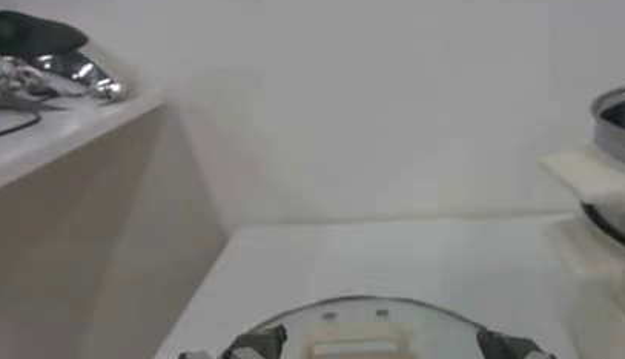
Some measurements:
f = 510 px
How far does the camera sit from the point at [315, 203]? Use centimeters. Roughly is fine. 74 cm
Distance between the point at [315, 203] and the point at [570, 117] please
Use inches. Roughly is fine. 15 in
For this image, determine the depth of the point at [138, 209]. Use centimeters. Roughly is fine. 80 cm
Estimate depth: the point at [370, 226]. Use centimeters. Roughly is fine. 71 cm
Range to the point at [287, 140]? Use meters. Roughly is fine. 0.72 m
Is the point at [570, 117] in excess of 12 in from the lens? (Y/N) Y
